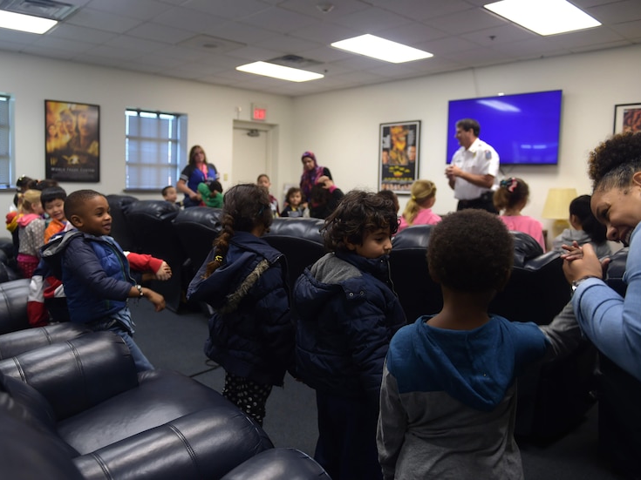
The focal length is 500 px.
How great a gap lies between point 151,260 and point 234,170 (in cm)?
662

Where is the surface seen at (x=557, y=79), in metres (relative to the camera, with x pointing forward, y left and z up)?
(5.88, -2.79, 1.89)

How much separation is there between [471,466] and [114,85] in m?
7.45

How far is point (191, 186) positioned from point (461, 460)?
610 cm

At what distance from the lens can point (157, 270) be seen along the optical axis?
2340 mm

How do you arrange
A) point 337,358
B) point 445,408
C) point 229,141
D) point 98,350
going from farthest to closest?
point 229,141 → point 98,350 → point 337,358 → point 445,408

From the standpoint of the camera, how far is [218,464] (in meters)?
1.24

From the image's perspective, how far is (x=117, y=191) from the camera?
7.25m

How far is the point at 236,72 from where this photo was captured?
726 cm

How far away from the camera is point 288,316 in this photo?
174 cm

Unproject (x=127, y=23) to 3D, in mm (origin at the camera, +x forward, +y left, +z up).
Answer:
(5081, 1982, 2233)

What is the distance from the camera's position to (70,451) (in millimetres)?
1241

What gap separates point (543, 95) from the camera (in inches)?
232

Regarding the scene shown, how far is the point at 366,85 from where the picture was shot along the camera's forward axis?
7.93 meters

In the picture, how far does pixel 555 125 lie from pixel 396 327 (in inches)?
209

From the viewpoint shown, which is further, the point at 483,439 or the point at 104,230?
the point at 104,230

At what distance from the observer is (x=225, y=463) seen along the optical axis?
1253mm

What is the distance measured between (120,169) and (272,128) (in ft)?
9.87

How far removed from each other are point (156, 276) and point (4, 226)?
208 inches

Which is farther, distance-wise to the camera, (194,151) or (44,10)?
(194,151)

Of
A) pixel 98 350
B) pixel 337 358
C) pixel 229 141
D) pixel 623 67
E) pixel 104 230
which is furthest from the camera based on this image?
pixel 229 141

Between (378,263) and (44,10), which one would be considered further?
(44,10)

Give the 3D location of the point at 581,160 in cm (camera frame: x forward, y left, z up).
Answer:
(574, -300, 91)
